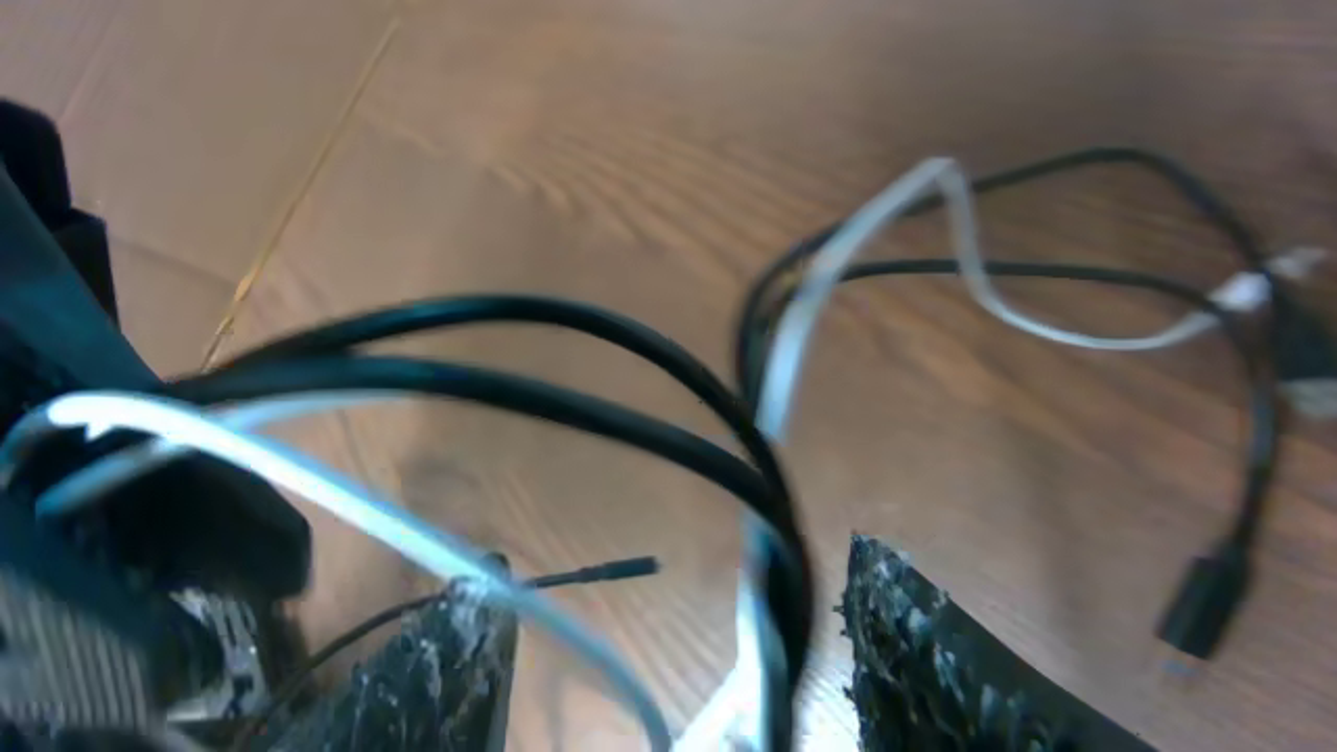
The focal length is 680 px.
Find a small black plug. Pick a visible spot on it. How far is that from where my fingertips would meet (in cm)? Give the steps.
Where the fingertips would meet: pixel (661, 622), depth ≈ 9.5 cm
Small black plug: pixel (1208, 596), depth ≈ 20.1 cm
Forward = object depth - fingertip depth = 20.1 - 9.5 = 10.6 cm
Right of the fingertips ≈ 16.4 cm
Down from the fingertips ≈ 3.2 cm
Distance = √(forward² + right² + down²) = √(10.6² + 16.4² + 3.2²) = 19.8 cm
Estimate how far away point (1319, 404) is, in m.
0.200
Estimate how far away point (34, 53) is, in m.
0.644
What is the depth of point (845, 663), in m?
0.259
